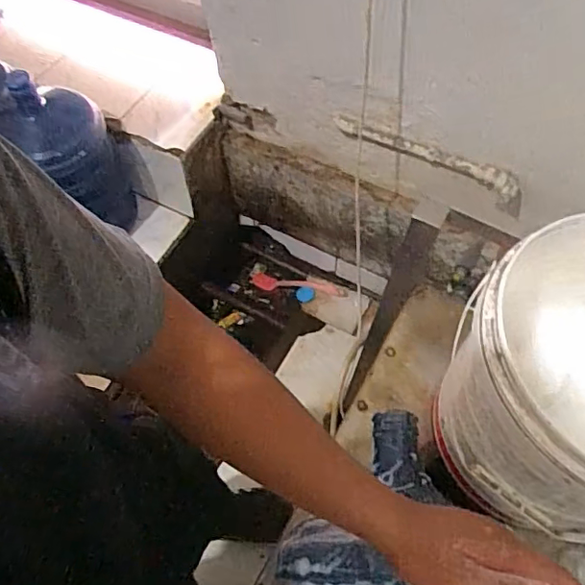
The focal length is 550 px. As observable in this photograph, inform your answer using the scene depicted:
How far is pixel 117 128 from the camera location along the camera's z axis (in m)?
1.323

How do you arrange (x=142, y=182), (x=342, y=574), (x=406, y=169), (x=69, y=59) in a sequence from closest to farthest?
(x=342, y=574)
(x=406, y=169)
(x=142, y=182)
(x=69, y=59)

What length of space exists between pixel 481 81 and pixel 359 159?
1.125ft

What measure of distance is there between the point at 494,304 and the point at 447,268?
0.891m

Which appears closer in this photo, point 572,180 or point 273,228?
point 572,180

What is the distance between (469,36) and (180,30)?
751 mm

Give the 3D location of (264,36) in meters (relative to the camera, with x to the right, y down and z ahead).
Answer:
(-0.062, -0.566, 1.212)

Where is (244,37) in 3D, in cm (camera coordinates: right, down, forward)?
(-10.9, -57.7, 124.1)

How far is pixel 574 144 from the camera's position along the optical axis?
104.1 centimetres

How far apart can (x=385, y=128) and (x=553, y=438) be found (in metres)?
0.850

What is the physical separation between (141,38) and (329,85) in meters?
0.565

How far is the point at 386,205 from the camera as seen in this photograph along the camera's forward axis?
135.0 cm

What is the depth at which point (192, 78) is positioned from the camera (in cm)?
140.3

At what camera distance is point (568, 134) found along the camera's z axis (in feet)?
3.383

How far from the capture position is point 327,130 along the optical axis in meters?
1.274

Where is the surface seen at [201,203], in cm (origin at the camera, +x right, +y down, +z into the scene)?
(-27.8, -27.2, 167.4)

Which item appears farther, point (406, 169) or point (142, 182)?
point (142, 182)

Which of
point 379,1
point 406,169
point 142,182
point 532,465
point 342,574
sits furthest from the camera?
point 142,182

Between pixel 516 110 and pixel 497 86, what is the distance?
0.062 m

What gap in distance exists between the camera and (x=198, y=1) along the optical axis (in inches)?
51.06

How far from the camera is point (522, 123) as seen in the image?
105.3 centimetres

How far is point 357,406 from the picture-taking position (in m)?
0.800

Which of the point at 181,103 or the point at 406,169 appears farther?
the point at 181,103
